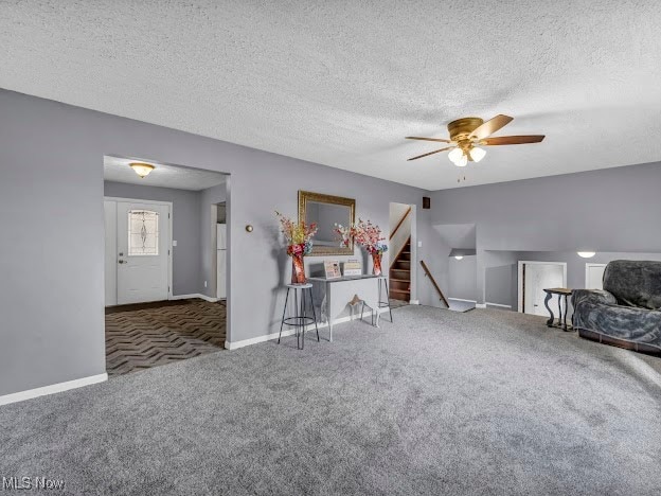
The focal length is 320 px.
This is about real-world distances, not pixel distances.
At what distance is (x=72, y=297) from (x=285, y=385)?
6.23ft

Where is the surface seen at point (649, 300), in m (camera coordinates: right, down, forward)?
(3.79, 0.62, 3.78)

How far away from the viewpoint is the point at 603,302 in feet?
12.3

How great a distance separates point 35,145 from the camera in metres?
2.47

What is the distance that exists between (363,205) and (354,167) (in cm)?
68

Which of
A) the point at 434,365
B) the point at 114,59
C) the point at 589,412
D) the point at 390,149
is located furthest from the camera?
the point at 390,149

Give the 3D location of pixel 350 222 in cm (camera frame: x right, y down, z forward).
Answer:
(30, -40, 491)

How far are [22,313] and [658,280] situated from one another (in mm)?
6369

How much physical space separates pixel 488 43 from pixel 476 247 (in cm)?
490

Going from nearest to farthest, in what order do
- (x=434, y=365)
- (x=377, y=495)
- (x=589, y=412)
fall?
(x=377, y=495)
(x=589, y=412)
(x=434, y=365)

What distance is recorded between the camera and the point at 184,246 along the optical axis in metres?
6.63

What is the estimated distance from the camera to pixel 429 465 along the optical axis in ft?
5.73

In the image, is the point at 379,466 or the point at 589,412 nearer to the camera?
the point at 379,466

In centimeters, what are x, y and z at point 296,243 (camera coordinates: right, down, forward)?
(-42, -6, 387)

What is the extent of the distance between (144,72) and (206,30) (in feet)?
2.34

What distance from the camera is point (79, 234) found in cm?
266

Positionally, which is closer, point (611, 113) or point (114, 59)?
point (114, 59)

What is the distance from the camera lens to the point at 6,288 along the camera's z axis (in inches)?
93.4

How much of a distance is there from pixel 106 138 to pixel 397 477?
3.34 meters

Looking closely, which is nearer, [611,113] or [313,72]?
[313,72]

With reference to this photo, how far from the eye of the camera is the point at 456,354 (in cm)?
345

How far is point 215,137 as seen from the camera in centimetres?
339

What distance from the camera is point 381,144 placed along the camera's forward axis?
3.57 metres
